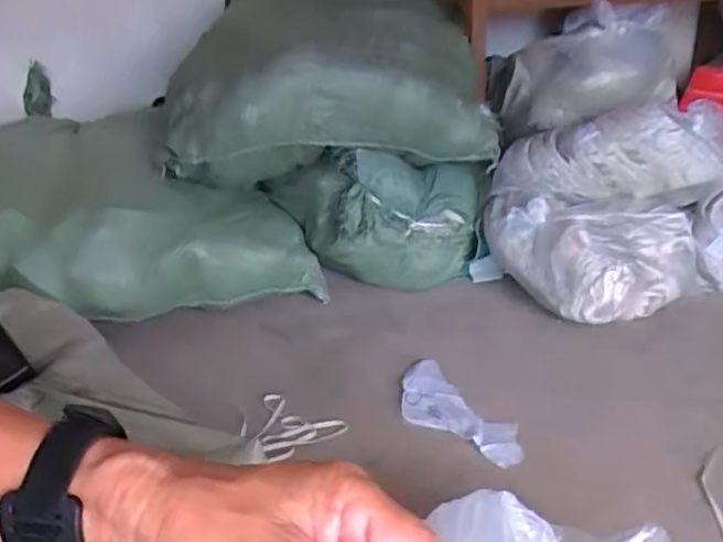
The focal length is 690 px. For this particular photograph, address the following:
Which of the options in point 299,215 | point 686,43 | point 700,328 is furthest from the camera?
point 686,43

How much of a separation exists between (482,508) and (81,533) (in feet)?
1.756

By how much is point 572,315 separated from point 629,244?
204 mm

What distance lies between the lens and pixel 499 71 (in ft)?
6.858

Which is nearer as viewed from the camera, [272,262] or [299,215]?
[272,262]

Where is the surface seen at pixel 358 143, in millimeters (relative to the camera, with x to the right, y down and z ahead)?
(-6, -291, 1588)

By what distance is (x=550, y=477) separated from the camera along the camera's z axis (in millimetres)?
1172

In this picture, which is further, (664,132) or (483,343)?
(483,343)

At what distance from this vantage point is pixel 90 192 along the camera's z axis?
64.61 inches

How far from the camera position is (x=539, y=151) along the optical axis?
1.667 m

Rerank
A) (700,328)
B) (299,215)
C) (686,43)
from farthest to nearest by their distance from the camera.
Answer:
(686,43), (299,215), (700,328)

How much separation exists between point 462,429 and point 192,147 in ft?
2.632

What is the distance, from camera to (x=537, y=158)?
5.465 feet

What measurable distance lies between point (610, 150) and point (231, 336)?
93.3cm

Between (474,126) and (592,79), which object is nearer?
(474,126)

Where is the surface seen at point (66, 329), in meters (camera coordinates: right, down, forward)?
(-0.428, 0.086, 1.009)

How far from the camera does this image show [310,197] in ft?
5.303

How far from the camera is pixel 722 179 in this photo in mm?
1624

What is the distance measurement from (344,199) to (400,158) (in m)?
0.204

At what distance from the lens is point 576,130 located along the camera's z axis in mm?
1579

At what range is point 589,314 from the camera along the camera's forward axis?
4.813 ft

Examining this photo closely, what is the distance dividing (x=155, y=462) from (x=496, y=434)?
38.04 inches

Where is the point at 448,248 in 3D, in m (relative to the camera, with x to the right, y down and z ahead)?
(0.203, -0.053, 1.633)
